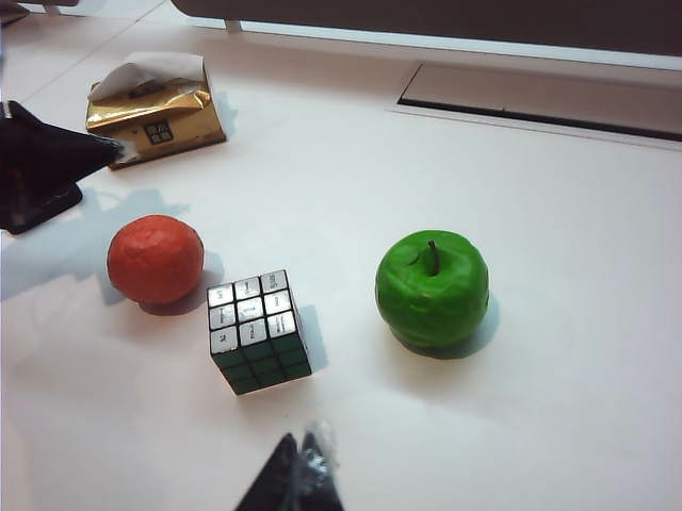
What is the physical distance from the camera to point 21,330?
1.352ft

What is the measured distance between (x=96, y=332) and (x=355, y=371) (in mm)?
220

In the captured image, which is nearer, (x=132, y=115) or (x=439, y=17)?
(x=132, y=115)

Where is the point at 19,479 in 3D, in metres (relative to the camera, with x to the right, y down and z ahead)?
(-0.222, 0.153, 0.326)

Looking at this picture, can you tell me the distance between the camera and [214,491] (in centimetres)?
30.8

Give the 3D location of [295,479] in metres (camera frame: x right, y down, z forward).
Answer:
(-0.009, 0.040, 0.086)

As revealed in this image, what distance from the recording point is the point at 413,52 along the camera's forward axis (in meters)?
0.646

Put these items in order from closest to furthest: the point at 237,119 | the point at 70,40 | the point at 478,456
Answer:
the point at 478,456
the point at 237,119
the point at 70,40

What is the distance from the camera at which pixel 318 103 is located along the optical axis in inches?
23.34

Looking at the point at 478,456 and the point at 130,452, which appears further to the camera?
the point at 130,452

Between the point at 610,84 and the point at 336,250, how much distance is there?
0.375m

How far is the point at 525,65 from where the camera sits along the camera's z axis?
0.591 meters

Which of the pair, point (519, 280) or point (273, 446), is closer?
point (273, 446)

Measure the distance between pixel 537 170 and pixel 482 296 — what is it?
0.683 feet

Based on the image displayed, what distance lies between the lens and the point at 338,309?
38.9 cm

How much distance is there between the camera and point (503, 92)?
561 millimetres

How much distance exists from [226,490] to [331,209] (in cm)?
25.8

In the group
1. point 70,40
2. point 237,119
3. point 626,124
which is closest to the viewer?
point 626,124

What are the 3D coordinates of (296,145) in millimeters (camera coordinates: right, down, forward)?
(-57, -122, 543)

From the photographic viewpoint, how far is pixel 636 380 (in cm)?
32.3

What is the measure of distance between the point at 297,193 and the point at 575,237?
0.851 feet

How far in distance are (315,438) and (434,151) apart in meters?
0.314

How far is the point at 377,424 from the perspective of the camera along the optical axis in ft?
1.062
